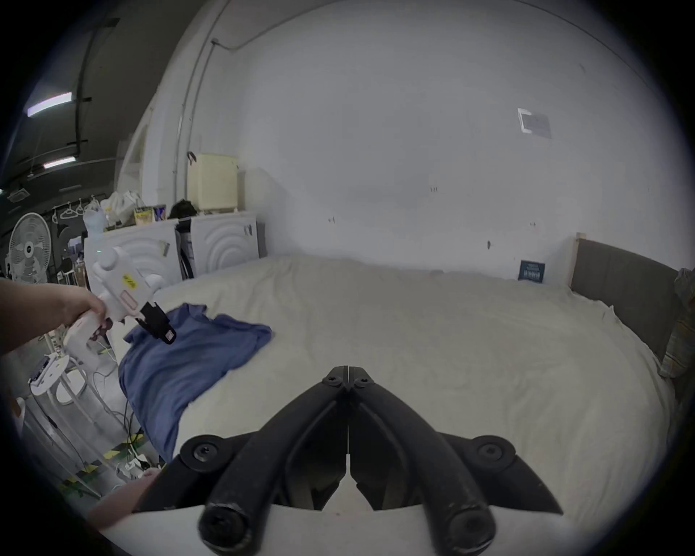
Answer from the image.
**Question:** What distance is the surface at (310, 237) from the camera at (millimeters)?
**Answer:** 1421 mm

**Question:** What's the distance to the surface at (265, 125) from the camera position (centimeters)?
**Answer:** 132.5 cm

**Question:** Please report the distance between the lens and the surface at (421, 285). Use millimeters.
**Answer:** 805 mm

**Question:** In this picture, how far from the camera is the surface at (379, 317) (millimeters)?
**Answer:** 552 mm

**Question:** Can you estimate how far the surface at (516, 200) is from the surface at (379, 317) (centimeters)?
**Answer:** 103.3 cm

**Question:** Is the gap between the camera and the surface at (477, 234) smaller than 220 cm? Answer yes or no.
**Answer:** Yes

